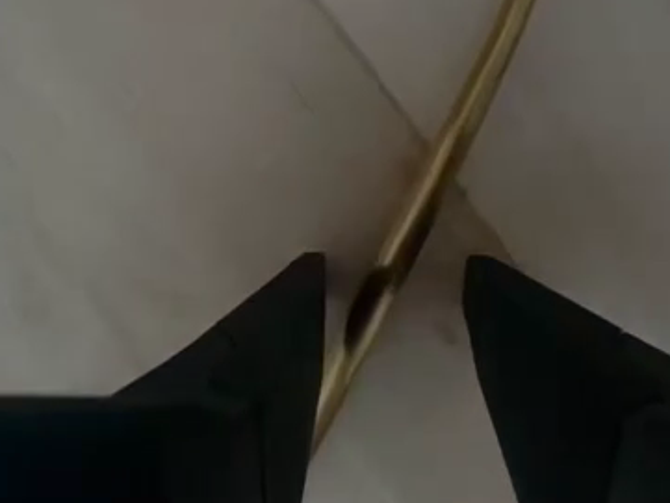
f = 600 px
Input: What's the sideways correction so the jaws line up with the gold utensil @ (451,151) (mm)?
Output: Right 8 mm.
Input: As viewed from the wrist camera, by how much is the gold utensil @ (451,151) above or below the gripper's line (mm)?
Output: Up 24 mm.
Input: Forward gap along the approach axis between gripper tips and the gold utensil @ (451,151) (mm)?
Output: About 7 mm.
